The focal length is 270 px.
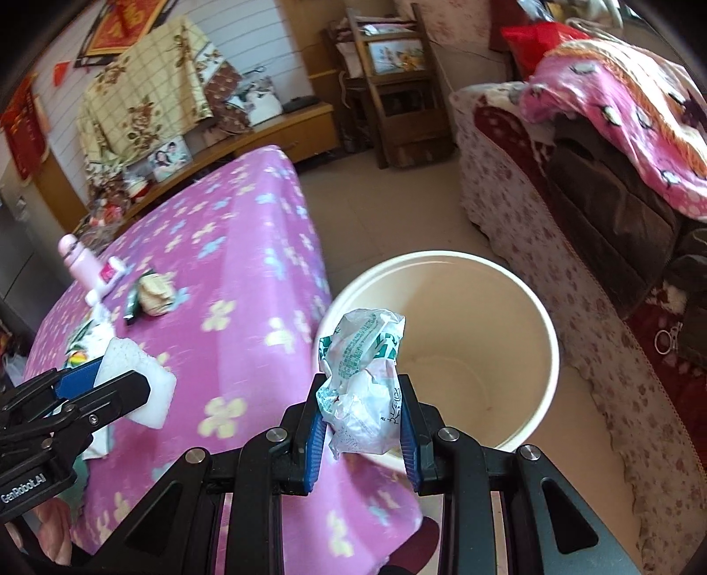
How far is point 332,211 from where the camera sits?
3.720ft

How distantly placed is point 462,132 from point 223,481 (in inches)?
34.03

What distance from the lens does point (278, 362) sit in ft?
0.672

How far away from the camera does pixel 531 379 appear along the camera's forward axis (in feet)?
0.879

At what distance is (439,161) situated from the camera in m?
1.222

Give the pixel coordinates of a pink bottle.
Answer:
(77, 260)

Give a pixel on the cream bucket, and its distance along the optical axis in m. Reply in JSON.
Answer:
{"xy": [521, 424], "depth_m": 0.214}

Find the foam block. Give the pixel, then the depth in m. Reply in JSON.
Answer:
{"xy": [162, 391], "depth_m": 0.118}

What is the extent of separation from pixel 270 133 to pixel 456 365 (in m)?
1.336

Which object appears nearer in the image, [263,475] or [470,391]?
[263,475]

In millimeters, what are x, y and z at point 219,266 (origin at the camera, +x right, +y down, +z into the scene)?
(-168, -59, 300)

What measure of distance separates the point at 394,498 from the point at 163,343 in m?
0.355

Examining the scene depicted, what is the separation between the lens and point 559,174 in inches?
11.74

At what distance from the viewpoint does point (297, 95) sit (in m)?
1.209

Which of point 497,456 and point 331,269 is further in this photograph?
point 331,269

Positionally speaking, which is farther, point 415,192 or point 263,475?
point 415,192

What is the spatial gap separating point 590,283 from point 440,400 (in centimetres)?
35.4

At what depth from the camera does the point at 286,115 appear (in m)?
1.166

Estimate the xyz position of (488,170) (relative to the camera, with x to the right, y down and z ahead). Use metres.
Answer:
(0.346, -0.378, 0.582)

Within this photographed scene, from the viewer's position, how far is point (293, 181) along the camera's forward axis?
0.613m
